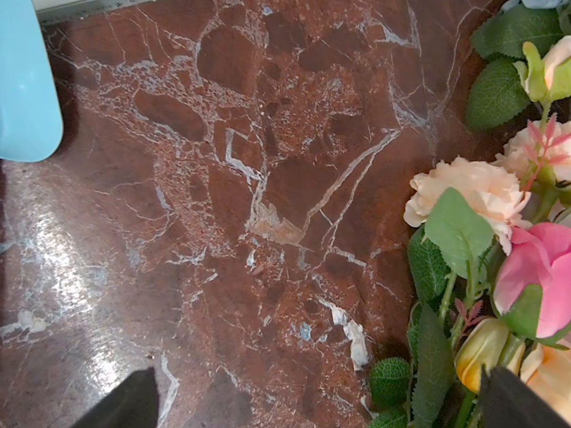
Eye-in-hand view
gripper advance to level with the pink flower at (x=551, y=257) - 0.083 m.
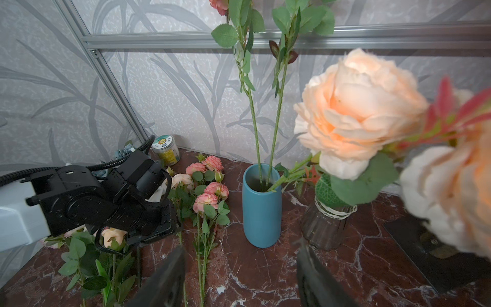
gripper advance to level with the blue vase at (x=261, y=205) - 0.187 m.
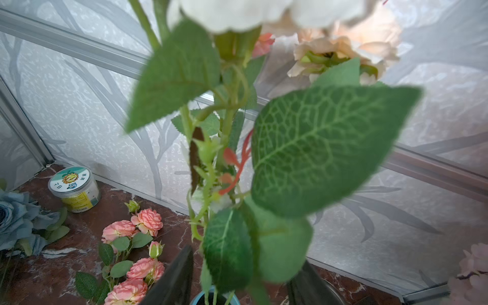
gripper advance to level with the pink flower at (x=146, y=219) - 0.252 m.
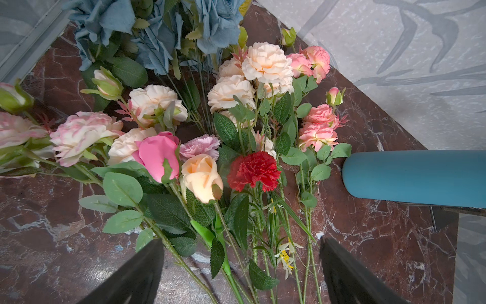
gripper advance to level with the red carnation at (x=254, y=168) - 0.127 m.
